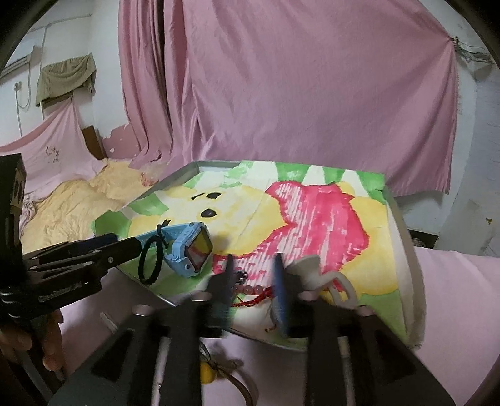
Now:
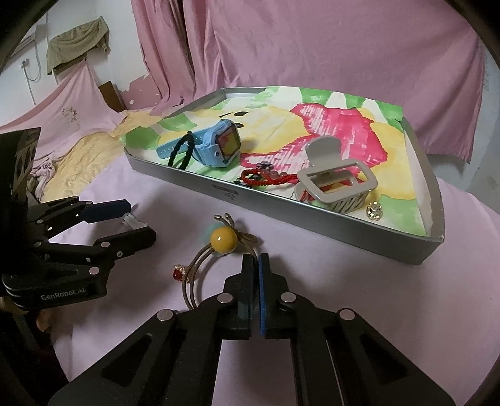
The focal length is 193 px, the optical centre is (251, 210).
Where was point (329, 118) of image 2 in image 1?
[307, 199]
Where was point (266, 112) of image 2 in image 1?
[240, 194]
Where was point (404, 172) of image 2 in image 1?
[386, 257]
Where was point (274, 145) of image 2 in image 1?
[248, 244]
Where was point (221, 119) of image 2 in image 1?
[193, 202]
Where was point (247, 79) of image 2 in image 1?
[222, 138]
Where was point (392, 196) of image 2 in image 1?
[373, 293]
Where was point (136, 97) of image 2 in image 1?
[117, 146]
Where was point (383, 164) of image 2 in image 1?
[365, 252]
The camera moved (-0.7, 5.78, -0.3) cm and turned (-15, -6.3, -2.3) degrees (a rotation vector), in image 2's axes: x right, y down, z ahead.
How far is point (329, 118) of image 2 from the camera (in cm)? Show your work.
In image 1: (307, 199)
Lens distortion: too large to triangulate
Estimated depth ≈ 24.2 cm
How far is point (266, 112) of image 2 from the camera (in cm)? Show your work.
In image 1: (240, 194)
Lens distortion: too large to triangulate
Estimated depth ≈ 27.9 cm
